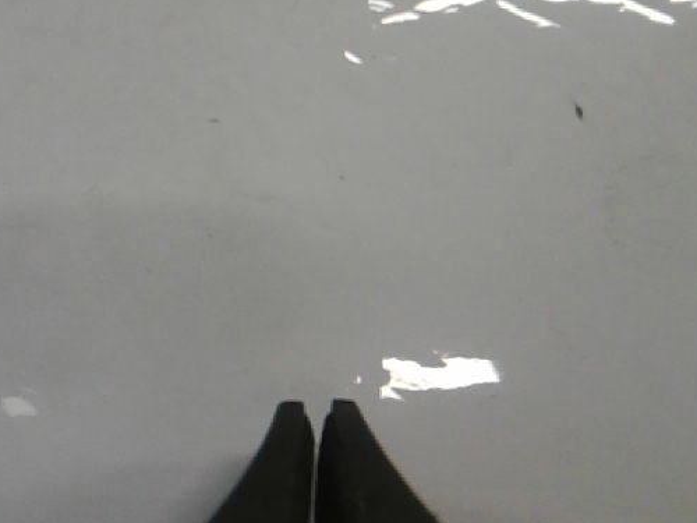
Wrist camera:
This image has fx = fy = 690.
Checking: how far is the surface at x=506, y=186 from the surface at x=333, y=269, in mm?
42 millimetres.
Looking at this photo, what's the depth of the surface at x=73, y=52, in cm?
15.6 centimetres.
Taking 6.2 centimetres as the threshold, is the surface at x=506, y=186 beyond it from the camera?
Yes.
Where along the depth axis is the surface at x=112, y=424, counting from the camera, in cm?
15.1 centimetres.
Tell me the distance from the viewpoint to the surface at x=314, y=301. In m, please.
0.152 metres.
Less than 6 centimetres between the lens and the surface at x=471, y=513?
No.
